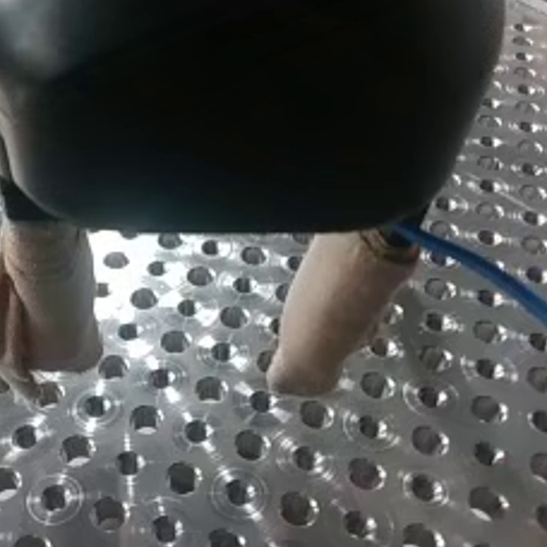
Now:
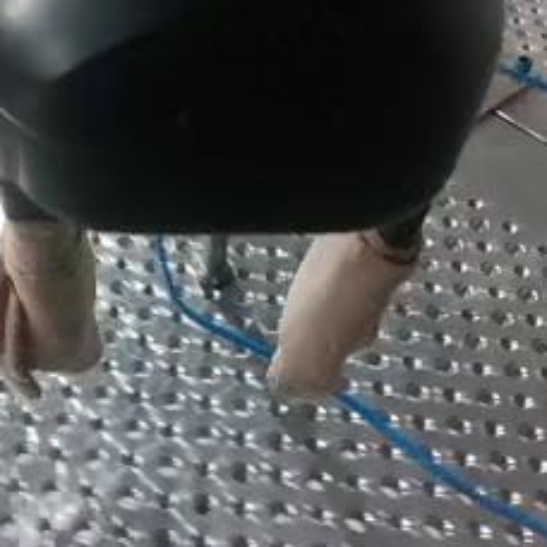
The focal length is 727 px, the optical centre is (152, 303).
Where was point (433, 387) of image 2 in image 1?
out of view
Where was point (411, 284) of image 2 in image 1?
[545, 147]
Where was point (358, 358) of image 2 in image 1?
[465, 208]
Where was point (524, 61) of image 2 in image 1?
out of view
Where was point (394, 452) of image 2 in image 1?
[499, 302]
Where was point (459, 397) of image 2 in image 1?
out of view
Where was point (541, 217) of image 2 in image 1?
out of view
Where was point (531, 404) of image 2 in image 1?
out of view
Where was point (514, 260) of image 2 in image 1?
out of view
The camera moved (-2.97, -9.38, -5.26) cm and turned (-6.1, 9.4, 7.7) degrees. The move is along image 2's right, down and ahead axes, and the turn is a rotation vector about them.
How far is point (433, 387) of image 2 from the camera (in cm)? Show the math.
Match in image 1: out of view, so can't triangulate
Depth by eye ≈ 30.0 cm
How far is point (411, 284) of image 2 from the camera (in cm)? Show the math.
Match in image 1: (545, 147)
Lens distortion: small
Without the rotation = (545, 147) rotated by (6.1, -9.4, -7.7) degrees = (384, 36)
Disparity in y = 36 - 284 = -248 px
Pixels from centre = 36 - 303 = -267 px
Depth = (focal length × move down - pixels from centre × move ahead) / disparity = (727 × (-9.38) - (-267) × (-5.26)) / (-248) = (-6819.26 - 1404.42) / (-248) = -8223.68 / (-248) = 33.2 cm
